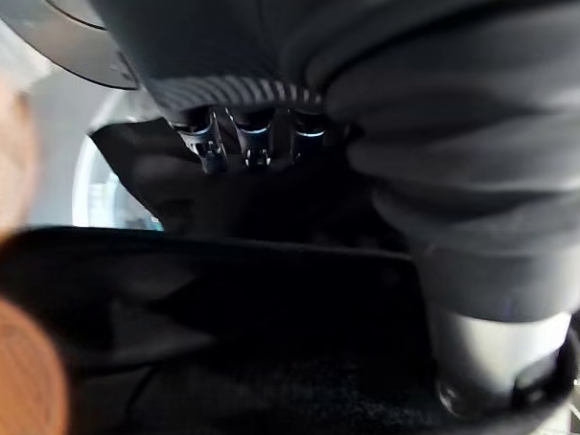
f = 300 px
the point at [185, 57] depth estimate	7.4 centimetres
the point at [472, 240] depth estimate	5.9 centimetres
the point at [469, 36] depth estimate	4.6 centimetres
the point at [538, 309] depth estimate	6.2 centimetres
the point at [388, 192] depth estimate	7.1 centimetres
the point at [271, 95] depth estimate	9.1 centimetres
